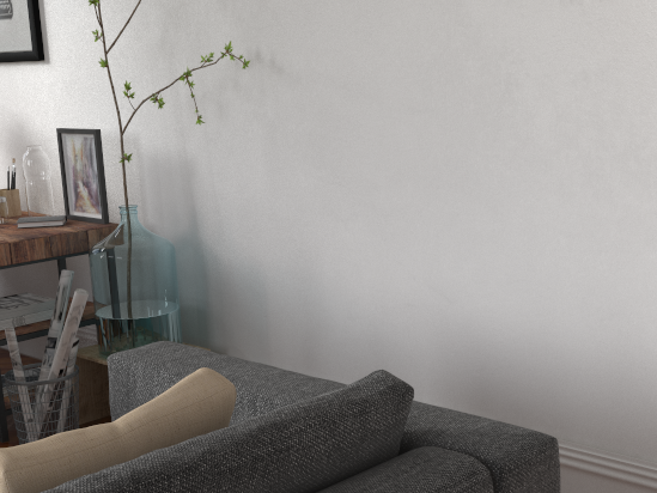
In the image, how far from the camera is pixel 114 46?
435cm

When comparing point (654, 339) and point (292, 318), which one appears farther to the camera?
point (292, 318)

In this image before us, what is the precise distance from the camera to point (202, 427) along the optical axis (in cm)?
181

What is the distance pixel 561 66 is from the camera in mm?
2905

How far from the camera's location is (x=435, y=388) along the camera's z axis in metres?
3.41

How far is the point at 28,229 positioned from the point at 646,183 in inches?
97.7

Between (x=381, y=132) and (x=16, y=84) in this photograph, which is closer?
(x=381, y=132)

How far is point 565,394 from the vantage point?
305 cm

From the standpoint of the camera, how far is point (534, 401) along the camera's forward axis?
313 centimetres

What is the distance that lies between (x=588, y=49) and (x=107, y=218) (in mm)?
2156

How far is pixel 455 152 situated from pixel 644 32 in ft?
2.30

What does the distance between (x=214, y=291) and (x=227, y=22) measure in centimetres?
101

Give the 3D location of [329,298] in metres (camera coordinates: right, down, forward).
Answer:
(0.01, 0.18, 3.69)

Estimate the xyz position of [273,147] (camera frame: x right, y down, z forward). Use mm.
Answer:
(-191, -345, 3776)

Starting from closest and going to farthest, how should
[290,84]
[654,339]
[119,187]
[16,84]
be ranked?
[654,339]
[290,84]
[119,187]
[16,84]

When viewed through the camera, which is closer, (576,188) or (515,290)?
(576,188)

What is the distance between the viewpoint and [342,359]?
3.69m

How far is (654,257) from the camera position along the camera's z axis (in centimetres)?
278

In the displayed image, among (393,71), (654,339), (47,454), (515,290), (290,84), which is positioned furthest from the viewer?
(290,84)

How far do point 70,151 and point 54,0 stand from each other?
2.29 feet

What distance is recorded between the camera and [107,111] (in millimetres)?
4458

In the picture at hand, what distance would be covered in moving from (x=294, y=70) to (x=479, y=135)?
80 cm

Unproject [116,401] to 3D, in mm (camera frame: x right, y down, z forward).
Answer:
(-535, 393, 2692)
